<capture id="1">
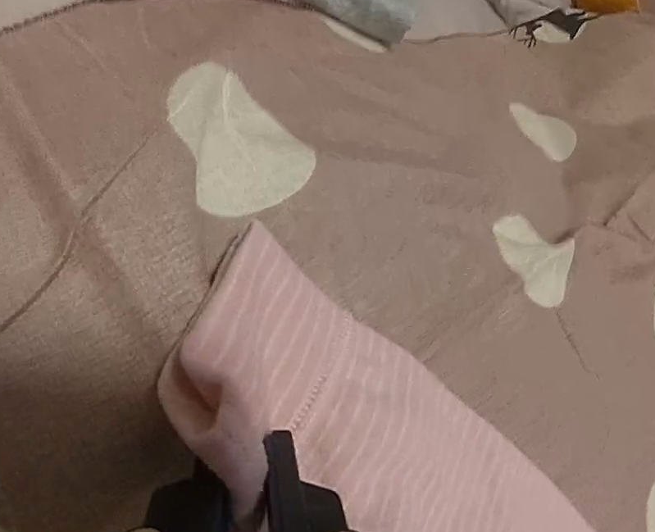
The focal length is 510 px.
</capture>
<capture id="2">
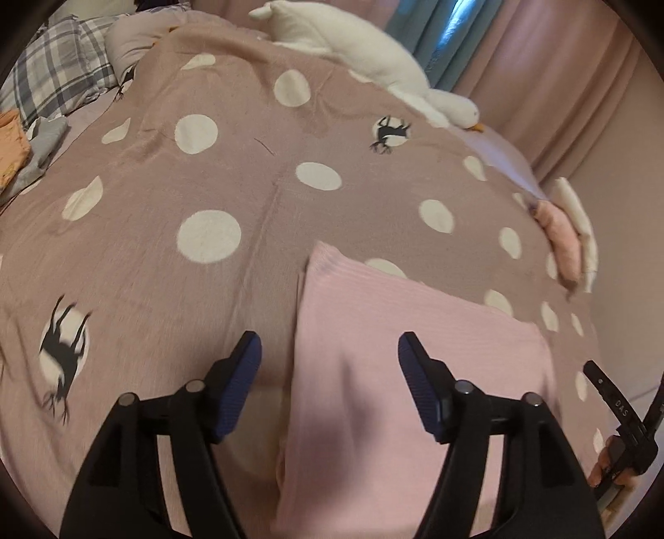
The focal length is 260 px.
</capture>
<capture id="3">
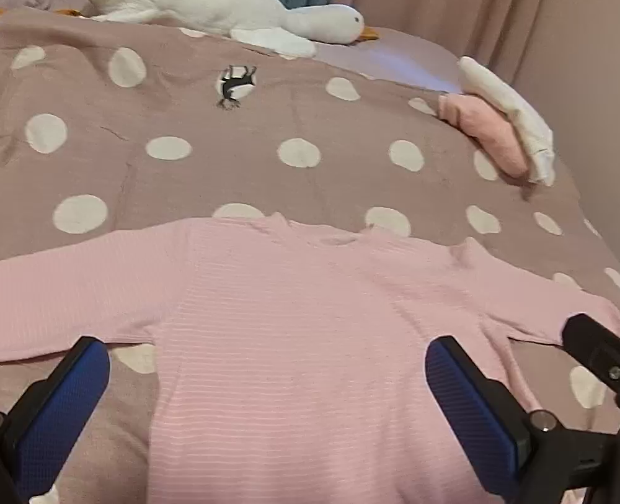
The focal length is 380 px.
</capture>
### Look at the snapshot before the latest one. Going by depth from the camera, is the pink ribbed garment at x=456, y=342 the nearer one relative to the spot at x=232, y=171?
yep

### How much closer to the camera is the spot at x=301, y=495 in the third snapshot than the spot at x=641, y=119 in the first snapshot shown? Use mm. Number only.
160

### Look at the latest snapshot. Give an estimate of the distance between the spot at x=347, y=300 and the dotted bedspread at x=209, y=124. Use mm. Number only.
367

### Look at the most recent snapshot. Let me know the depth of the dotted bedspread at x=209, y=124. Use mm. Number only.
568

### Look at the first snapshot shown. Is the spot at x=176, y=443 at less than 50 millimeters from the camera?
nope

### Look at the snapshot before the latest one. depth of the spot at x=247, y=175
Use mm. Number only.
297

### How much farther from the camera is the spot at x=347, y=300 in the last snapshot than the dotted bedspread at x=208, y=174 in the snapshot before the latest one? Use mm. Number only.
113

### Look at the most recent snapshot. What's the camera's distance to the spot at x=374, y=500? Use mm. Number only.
244

